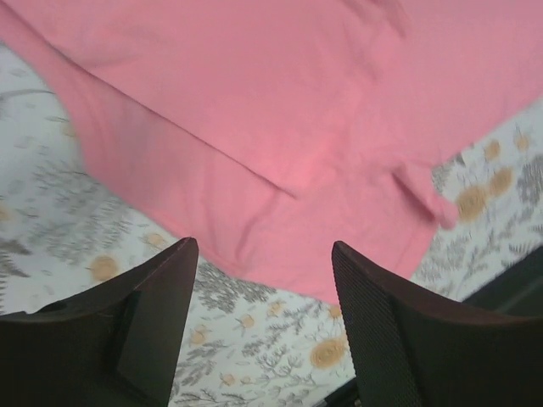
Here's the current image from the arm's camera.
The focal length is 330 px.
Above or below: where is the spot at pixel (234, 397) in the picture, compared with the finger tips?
The spot at pixel (234, 397) appears below the finger tips in the picture.
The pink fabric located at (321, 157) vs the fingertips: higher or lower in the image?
In the image, the pink fabric located at (321, 157) appears higher than the fingertips.
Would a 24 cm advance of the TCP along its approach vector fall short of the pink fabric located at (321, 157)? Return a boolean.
false
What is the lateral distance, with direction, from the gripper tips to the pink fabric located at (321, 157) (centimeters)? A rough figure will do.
5 cm to the right or so.
